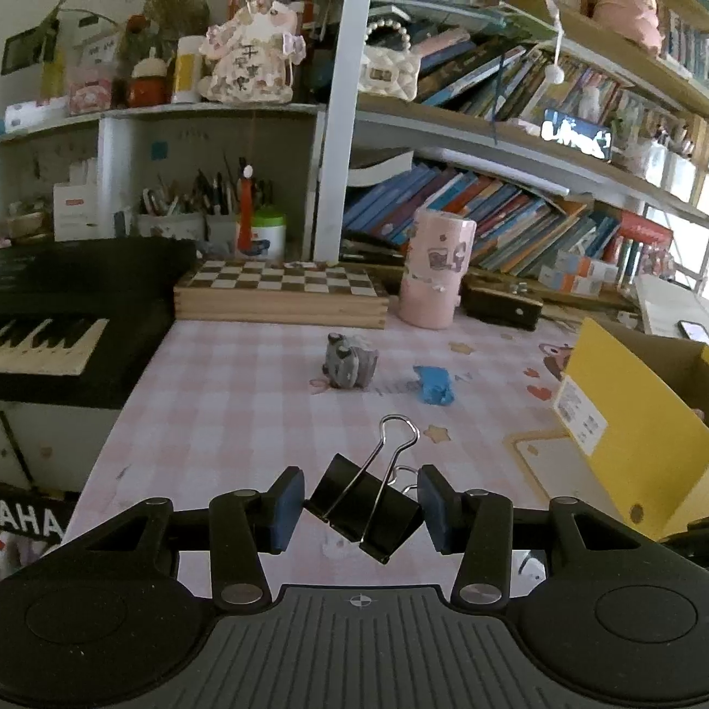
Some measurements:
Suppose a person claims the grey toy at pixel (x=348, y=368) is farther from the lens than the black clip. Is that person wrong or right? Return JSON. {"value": "right"}
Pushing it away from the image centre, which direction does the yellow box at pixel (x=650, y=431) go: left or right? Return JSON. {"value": "right"}
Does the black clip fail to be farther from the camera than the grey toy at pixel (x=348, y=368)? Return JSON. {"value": "yes"}
